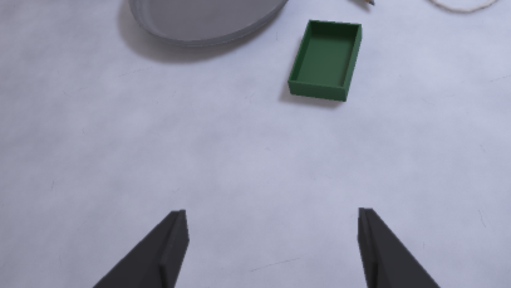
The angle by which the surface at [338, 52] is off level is 0 deg.
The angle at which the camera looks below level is 57 deg.
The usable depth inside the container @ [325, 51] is 2 cm.
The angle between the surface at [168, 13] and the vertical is 90 deg.
